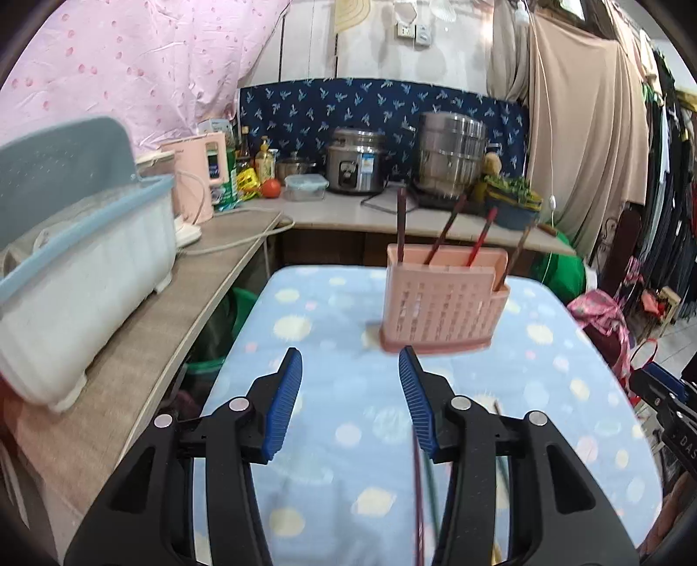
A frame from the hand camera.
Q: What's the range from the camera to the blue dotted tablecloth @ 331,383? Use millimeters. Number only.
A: 334
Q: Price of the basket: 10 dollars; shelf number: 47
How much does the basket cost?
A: 10 dollars
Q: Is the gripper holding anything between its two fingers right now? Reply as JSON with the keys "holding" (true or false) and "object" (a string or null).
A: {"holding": false, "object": null}
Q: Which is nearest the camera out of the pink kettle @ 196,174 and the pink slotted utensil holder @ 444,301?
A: pink slotted utensil holder
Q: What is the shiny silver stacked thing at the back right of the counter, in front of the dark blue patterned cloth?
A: A metal steamer pot
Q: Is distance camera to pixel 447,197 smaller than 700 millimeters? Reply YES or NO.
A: NO
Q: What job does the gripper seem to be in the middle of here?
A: Putting sticks into a holder
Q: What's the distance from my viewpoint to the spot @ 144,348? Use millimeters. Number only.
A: 266
